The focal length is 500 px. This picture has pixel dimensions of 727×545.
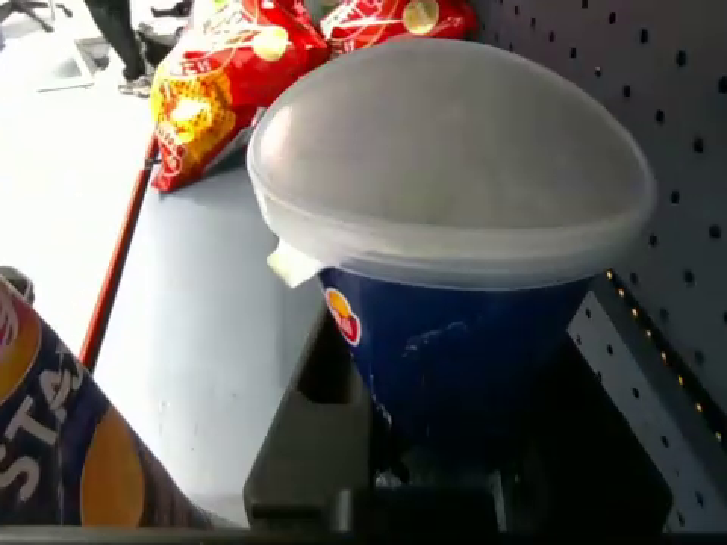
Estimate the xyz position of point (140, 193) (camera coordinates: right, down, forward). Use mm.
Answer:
(-204, -73, 461)

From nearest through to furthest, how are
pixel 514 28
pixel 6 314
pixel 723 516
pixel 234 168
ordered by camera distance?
1. pixel 6 314
2. pixel 723 516
3. pixel 514 28
4. pixel 234 168

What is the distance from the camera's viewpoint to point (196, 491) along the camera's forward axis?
0.27m

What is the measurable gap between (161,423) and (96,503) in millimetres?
144

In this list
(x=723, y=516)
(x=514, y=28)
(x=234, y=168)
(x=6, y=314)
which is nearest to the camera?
(x=6, y=314)

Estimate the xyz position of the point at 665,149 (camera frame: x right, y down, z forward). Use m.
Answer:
(0.131, -0.054, 0.208)

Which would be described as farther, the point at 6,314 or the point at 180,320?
the point at 180,320

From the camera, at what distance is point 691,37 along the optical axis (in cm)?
18.4

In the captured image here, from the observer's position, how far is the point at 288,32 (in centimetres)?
41.1

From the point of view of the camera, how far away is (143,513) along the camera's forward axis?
178 millimetres

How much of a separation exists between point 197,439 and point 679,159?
28.2 cm

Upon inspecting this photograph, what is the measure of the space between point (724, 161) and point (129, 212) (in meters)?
0.43

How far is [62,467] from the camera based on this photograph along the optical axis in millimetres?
149

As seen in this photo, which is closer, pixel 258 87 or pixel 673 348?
pixel 673 348

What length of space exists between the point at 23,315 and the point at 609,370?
254 millimetres

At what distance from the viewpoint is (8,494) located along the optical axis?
13.1 centimetres

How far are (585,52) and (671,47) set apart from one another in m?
0.06

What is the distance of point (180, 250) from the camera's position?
1.315 ft

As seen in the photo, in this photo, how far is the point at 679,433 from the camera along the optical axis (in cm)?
20.8

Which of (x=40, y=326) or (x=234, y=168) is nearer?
(x=40, y=326)

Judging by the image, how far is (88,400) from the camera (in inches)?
6.45

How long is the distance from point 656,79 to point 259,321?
26.7 cm

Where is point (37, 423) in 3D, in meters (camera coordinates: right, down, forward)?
(-0.092, 0.043, 0.142)
